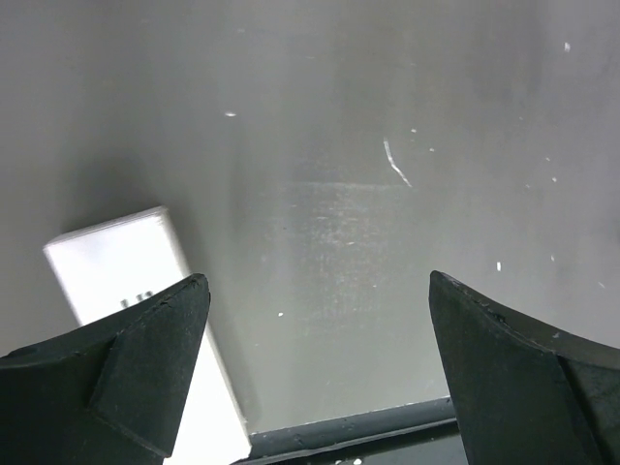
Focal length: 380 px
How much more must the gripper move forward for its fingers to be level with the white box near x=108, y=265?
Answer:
Approximately 2.9 cm.
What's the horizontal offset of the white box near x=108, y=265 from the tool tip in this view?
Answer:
Roughly 10.7 cm to the left for the white box near x=108, y=265.
